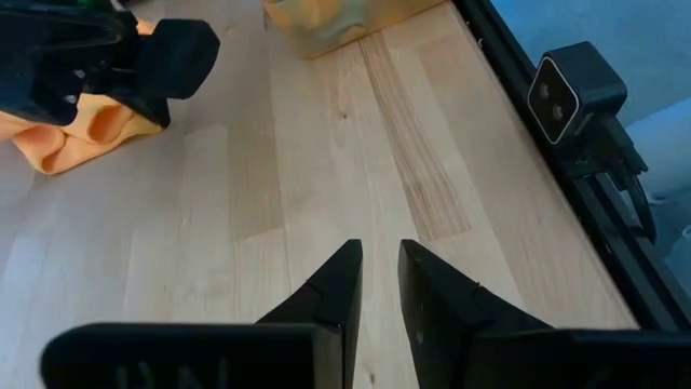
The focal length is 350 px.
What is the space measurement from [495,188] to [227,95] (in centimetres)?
27.1

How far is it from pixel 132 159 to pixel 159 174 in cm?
4.8

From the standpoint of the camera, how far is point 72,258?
1.025ft

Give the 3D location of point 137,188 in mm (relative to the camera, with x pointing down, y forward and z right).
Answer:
(-9, 330, -201)

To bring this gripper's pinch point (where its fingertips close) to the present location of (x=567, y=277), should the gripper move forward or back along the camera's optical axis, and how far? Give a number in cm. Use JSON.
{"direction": "forward", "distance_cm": 9.2}

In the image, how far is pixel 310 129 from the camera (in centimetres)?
30.5

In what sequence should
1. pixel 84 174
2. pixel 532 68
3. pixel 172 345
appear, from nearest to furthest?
1. pixel 172 345
2. pixel 532 68
3. pixel 84 174

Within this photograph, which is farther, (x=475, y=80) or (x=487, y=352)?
(x=475, y=80)

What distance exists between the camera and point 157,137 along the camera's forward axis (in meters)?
0.357

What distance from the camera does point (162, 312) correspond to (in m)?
0.262

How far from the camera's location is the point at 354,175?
10.67 inches

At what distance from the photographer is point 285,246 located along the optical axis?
25.9 centimetres

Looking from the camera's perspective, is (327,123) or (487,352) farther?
(327,123)

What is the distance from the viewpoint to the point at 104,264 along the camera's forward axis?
0.299 meters

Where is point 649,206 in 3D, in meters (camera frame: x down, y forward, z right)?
(0.005, 0.188, 0.164)

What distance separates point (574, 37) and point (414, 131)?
0.152m

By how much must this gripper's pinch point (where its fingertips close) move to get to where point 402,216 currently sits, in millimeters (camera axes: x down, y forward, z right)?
(-6, 136, 28)

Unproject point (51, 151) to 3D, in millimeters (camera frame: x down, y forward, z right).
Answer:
(-51, 380, -327)

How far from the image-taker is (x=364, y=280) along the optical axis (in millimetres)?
232

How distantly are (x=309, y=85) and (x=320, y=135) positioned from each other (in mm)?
63

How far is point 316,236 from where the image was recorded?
25.6 cm

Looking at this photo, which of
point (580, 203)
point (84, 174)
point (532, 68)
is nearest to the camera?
point (580, 203)

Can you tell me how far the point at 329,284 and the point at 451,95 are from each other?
0.247 m

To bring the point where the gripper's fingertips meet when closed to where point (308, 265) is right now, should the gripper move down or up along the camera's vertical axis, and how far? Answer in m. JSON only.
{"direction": "down", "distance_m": 0.028}

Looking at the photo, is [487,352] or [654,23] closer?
[487,352]

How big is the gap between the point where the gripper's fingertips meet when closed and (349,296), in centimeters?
4.3

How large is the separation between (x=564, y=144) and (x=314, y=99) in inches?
8.00
